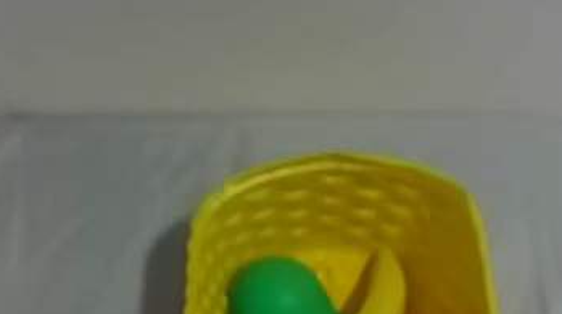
Is the point at x=475, y=29 in excess of 60 centimeters from the lens? Answer in JSON.
Answer: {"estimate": false}
Compute the norm of the vector from the point at x=512, y=242 to the point at x=501, y=53. (Unit: centimeters) Answer in JSON.
Answer: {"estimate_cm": 16}
Compute the norm of the vector from the point at x=289, y=231 to the point at x=361, y=208. (Unit: centimeters) Answer in JSON.
Answer: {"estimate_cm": 6}
Please tell me the depth of the point at x=119, y=295 as seen from the camera. (Unit: centimeters) Answer in JSON.
Answer: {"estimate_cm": 48}
Is the point at x=361, y=208 out past 90 centimeters from the camera? Answer in JSON.
Answer: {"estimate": false}
I want to know how far the point at x=512, y=242 is from the camera. (Unit: centimeters) Answer in JSON.
Answer: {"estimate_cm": 50}
What's the distance to the point at x=289, y=231 from the camera position (centimeters)? Answer in JSON.
Answer: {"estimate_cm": 46}
Tell me how far into the scene the point at x=501, y=53 sits, measured from the camera. (Unit: centimeters) Answer in JSON.
Answer: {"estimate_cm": 51}
